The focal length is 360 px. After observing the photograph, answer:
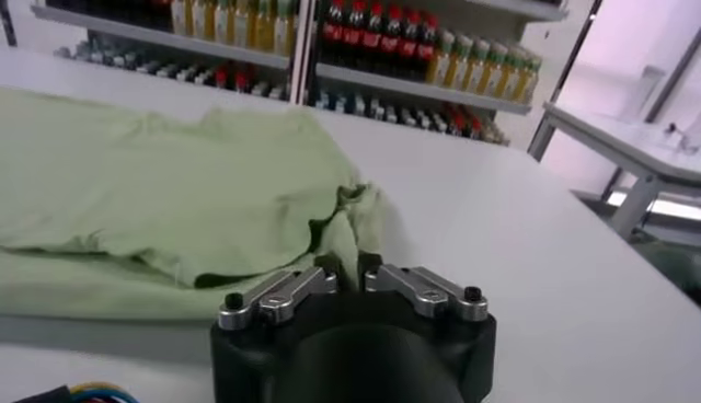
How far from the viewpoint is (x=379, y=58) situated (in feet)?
4.60

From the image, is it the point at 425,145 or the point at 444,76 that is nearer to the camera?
the point at 425,145

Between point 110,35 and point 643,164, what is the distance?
6.491 feet

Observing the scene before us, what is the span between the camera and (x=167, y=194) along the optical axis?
0.33m

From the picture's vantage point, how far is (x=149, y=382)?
194 millimetres

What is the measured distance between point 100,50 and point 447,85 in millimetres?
1382

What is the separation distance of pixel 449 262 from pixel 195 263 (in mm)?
223

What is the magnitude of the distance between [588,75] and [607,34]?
21.1 cm

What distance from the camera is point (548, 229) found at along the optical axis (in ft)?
1.45

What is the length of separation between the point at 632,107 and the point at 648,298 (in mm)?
1301

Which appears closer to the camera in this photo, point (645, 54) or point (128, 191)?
point (128, 191)

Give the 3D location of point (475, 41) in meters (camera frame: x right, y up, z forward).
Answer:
(0.479, 0.650, 1.427)

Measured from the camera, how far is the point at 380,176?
1.549ft

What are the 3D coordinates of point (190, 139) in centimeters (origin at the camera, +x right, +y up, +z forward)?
(-19.7, 7.9, 43.4)

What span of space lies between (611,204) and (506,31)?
1.50 meters

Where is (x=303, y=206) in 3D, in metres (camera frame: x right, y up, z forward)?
(-0.044, -0.001, 0.316)

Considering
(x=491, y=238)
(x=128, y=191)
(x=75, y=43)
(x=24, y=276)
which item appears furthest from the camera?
(x=75, y=43)

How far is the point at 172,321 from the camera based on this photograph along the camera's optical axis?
0.23 metres

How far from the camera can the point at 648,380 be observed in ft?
0.89

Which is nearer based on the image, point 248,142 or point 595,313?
point 595,313

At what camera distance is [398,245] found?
0.35m

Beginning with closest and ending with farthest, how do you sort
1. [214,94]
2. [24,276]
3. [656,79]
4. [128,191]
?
[24,276] < [128,191] < [214,94] < [656,79]

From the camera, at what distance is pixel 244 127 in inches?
19.46
